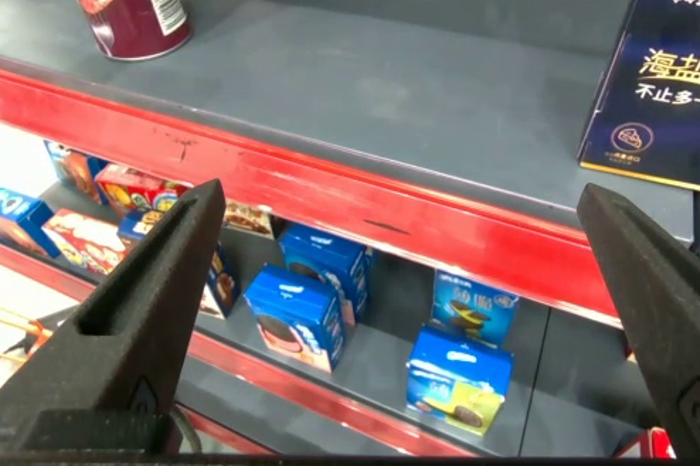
breadth of the cracker box located at column 461, row 371: 10 cm
